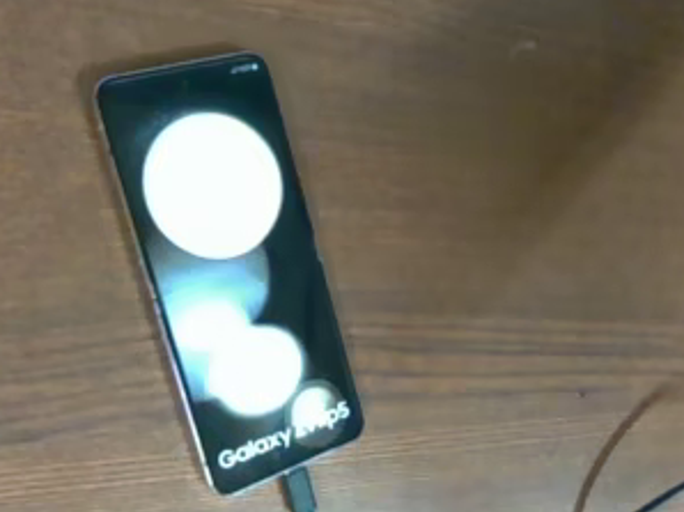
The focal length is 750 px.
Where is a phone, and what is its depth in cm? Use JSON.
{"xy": [189, 115], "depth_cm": 28.6}
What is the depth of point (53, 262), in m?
0.270
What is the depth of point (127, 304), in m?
0.282
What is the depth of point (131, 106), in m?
0.277
